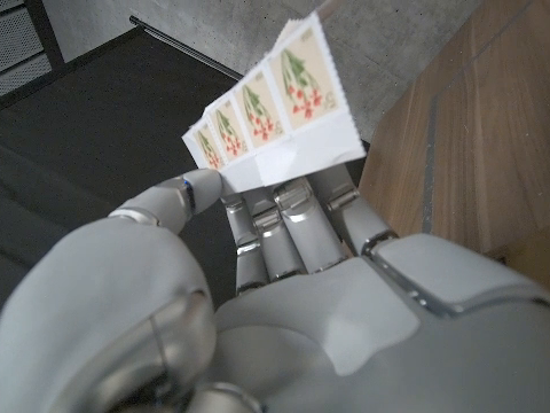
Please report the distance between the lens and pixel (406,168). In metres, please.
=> 0.531 metres
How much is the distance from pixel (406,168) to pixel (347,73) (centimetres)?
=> 43.7 centimetres
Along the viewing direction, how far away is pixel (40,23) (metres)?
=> 1.136 metres
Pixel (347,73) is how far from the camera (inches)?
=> 32.8 inches
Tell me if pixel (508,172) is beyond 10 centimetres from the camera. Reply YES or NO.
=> YES
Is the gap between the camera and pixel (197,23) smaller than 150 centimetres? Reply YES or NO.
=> YES
